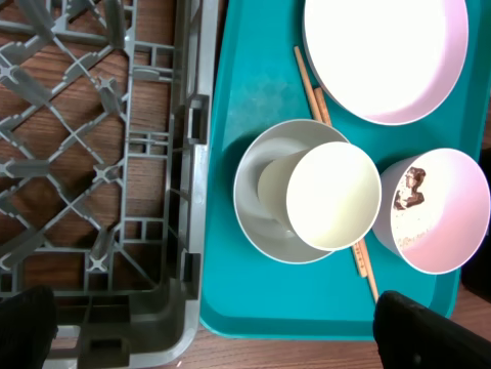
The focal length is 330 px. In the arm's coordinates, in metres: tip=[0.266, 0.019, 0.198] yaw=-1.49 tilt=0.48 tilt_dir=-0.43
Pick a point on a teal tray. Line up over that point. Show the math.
Teal tray: at (271, 298)
Where the gripper would land: (159, 214)
Offset right in the picture ~ 0.109 m
Offset up in the picture ~ -0.086 m
Picture right, in the arm's axes = (cos(yaw), sin(yaw)) = (cos(-1.49), sin(-1.49)) = (0.081, -0.997)
Picture up, in the arm's axes = (-sin(yaw), cos(yaw)) = (0.997, 0.081)
Move = offset right * picture right + offset up * picture up = 0.109 * (0.081, -0.997) + (-0.086) * (0.997, 0.081) = (-0.077, -0.116) m
Goal = tip + move = (0.266, 0.019) + (-0.077, -0.116) = (0.189, -0.097) m
Distance to move = sqrt((-0.077)**2 + (-0.116)**2) = 0.139 m
Lined up before moving (within 0.02 m)? 0.139 >= 0.02, so no
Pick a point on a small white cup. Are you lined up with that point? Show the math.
Small white cup: at (319, 188)
Where the gripper would land: (159, 214)
Offset right in the picture ~ 0.104 m
Offset up in the picture ~ 0.027 m
Picture right, in the arm's axes = (cos(yaw), sin(yaw)) = (cos(-1.49), sin(-1.49)) = (0.081, -0.997)
Picture up, in the arm's axes = (-sin(yaw), cos(yaw)) = (0.997, 0.081)
Move = offset right * picture right + offset up * picture up = 0.104 * (0.081, -0.997) + 0.027 * (0.997, 0.081) = (0.035, -0.102) m
Goal = tip + move = (0.266, 0.019) + (0.035, -0.102) = (0.301, -0.083) m
Distance to move = sqrt(0.035**2 + (-0.102)**2) = 0.108 m
Lined up (within 0.02 m)? 0.108 >= 0.02, so no
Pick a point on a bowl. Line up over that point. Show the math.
Bowl: at (431, 226)
Where the gripper would land: (159, 214)
Offset right in the picture ~ 0.283 m
Offset up in the picture ~ -0.018 m
Picture right, in the arm's axes = (cos(yaw), sin(yaw)) = (cos(-1.49), sin(-1.49)) = (0.081, -0.997)
Picture up, in the arm's axes = (-sin(yaw), cos(yaw)) = (0.997, 0.081)
Move = offset right * picture right + offset up * picture up = 0.283 * (0.081, -0.997) + (-0.018) * (0.997, 0.081) = (0.005, -0.284) m
Goal = tip + move = (0.266, 0.019) + (0.005, -0.284) = (0.271, -0.265) m
Distance to move = sqrt(0.005**2 + (-0.284)**2) = 0.284 m
Lined up before moving (within 0.02 m)? 0.284 >= 0.02, so no
